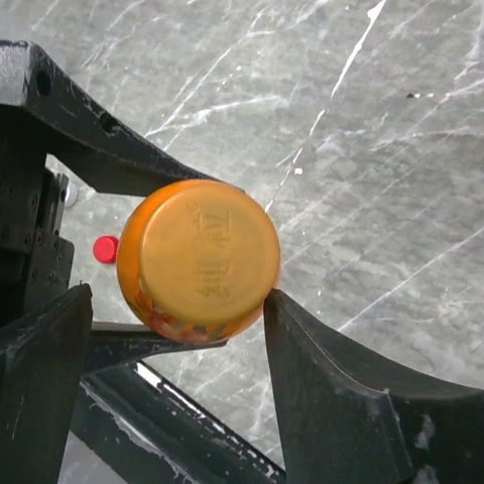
### From the wrist camera's view, if the gripper slides right, is it moving toward or away from the red cap at (105, 246)?
away from

### A helper must lay a rope straight from the camera to one object. Which requires the longest rope, the red cap at (105, 246) or the orange bottle at (198, 257)?
the red cap

### If someone named the wrong side of the orange bottle at (198, 257) for the red cap at (105, 246) from the camera's view, which side would a correction say: right or left?
left

### Which would a lidar pulse from the camera bounce back from later: the orange bottle at (198, 257) or the red cap at (105, 246)?
the red cap

